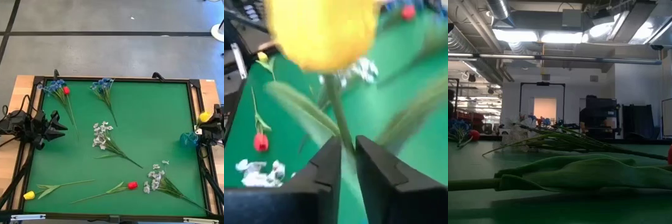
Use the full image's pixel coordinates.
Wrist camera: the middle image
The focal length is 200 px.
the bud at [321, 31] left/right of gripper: left
